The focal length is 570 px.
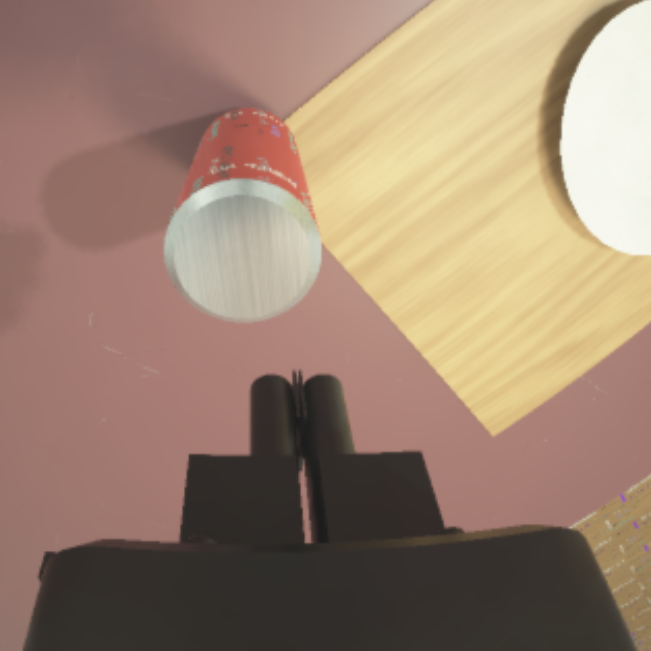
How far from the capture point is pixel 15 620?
549 millimetres

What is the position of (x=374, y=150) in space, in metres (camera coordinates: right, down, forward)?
(0.028, -0.096, 0.303)

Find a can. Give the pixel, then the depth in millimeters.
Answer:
(243, 222), 177 millimeters

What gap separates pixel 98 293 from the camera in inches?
13.13

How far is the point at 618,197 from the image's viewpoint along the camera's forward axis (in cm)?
32.6

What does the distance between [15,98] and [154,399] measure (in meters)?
0.218

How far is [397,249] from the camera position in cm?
33.7

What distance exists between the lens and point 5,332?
1.120 ft

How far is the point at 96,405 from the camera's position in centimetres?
38.0

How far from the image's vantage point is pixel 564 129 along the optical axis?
29.0cm

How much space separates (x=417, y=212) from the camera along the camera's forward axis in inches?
12.81

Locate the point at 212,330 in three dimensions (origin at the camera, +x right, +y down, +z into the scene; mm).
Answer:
(-71, 4, 356)
